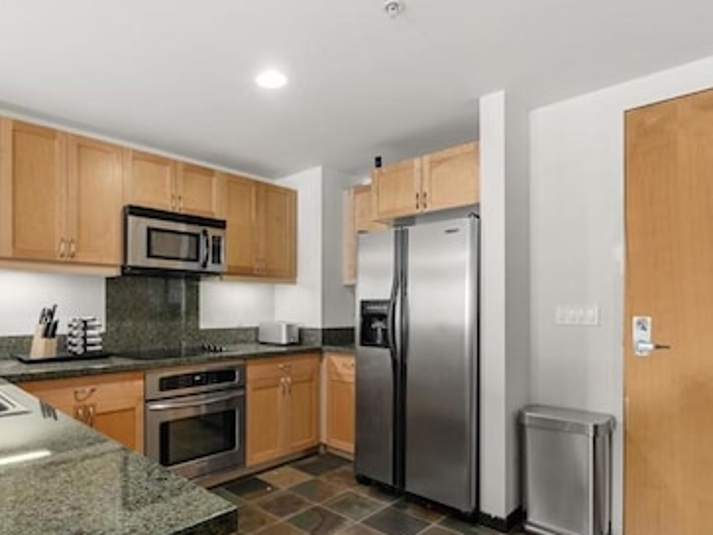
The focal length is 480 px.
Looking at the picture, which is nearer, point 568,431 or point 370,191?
point 568,431

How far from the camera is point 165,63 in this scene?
89.3 inches

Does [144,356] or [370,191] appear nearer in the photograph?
[144,356]

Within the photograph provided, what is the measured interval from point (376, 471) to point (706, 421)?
1.70m

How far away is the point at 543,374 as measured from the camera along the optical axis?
287 cm

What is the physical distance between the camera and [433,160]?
311 centimetres

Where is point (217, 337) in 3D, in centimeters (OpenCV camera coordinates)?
(-116, 58, 369)

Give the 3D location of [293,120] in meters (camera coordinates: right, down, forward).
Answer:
(-0.42, -0.87, 3.01)

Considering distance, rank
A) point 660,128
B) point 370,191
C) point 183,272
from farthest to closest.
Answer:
1. point 370,191
2. point 183,272
3. point 660,128

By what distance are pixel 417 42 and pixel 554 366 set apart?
1859 mm

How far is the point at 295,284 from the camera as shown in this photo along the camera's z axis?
401cm

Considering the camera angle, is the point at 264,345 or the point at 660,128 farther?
the point at 264,345

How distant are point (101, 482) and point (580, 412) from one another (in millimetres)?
2550

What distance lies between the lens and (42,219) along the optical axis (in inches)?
97.5

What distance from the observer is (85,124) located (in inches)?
114

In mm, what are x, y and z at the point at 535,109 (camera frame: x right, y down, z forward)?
(976, -874, 3030)

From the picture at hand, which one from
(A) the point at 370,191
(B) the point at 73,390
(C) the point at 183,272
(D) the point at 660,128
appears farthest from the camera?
(A) the point at 370,191

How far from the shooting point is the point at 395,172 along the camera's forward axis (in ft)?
10.8

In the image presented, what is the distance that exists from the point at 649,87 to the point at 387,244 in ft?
4.87

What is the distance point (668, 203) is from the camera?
2.56 m

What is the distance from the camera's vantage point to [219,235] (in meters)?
3.31

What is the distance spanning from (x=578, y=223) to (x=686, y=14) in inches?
38.5

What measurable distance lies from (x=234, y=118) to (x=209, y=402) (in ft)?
5.75
